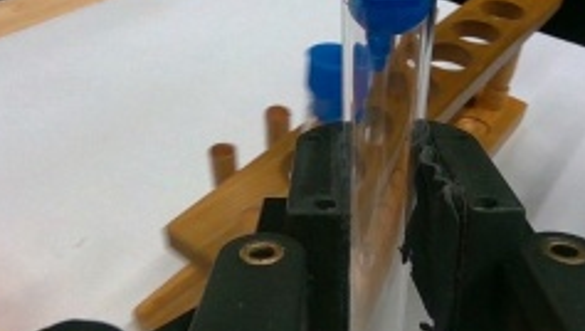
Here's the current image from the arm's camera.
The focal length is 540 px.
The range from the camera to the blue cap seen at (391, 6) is 6.4 centimeters.
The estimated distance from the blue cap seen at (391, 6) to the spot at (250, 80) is 29.8 centimeters.
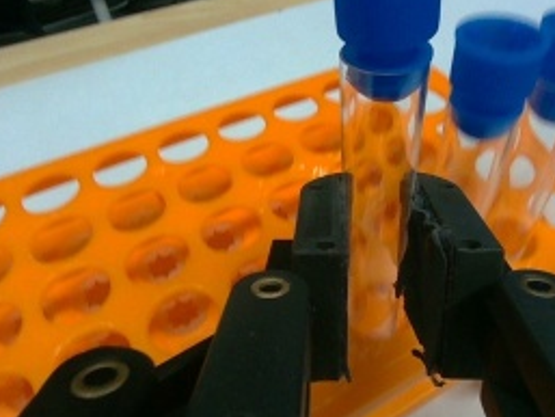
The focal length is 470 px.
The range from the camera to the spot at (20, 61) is 35.6 centimeters.
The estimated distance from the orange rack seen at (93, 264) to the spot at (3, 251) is 3.0 centimeters.
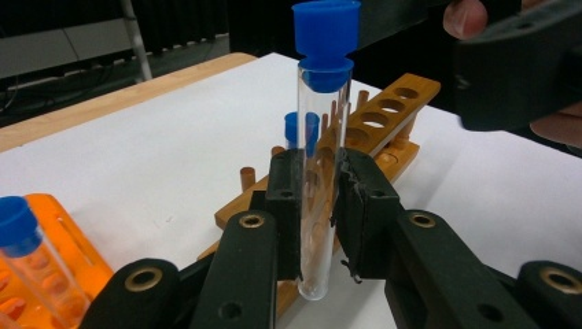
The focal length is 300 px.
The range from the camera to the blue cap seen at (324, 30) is 5.7 centimeters.
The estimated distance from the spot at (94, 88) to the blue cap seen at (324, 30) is 208.4 centimeters.
